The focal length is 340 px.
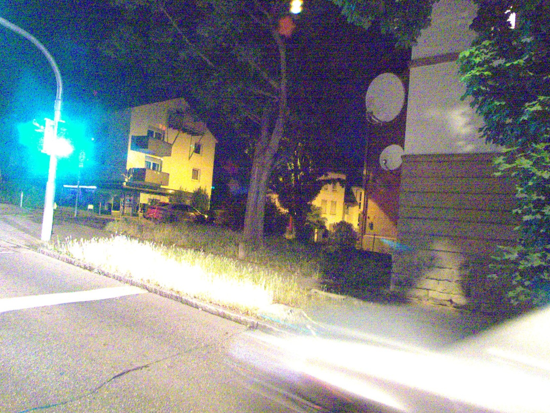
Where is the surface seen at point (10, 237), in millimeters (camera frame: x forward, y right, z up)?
(9413, -7302, -819)

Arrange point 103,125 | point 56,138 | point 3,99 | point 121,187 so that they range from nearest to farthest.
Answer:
point 56,138
point 3,99
point 121,187
point 103,125

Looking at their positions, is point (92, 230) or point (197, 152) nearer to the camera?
point (92, 230)

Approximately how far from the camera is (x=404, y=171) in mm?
7310

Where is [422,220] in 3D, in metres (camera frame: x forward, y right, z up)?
(7.04, 3.07, -0.28)

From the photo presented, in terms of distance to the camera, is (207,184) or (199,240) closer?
(199,240)

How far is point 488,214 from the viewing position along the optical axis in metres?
6.45

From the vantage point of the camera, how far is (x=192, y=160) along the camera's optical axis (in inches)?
1409

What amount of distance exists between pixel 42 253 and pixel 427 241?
8.44 metres

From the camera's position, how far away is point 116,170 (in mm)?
30117

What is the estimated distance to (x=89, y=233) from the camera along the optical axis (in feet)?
38.4

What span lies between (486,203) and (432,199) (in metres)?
0.95

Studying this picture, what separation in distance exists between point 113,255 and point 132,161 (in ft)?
81.3

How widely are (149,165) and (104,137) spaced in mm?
4579

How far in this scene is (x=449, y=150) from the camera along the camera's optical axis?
22.8 ft

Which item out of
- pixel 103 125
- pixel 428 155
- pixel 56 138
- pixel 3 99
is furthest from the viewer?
pixel 103 125

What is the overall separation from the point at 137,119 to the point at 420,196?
28.4 metres

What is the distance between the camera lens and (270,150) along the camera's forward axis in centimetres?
1169

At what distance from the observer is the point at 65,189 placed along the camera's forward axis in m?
34.5

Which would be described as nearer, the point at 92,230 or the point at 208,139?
the point at 92,230

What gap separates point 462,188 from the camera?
22.0 ft

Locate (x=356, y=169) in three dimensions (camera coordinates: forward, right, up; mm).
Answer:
(48539, 11683, 5039)

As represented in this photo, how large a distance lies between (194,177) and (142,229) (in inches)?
984
